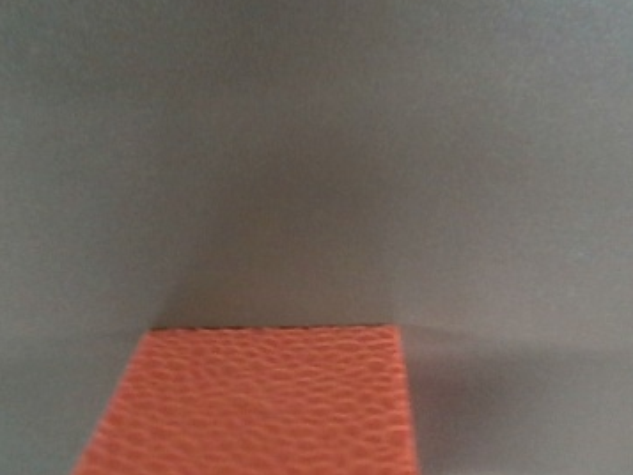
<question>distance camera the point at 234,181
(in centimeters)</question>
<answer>14.9 cm</answer>
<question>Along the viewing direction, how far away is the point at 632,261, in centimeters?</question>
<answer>15.1 cm</answer>
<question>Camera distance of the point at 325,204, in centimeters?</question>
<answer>15.0 cm</answer>
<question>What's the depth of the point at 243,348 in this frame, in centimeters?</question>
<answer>15.4 cm</answer>
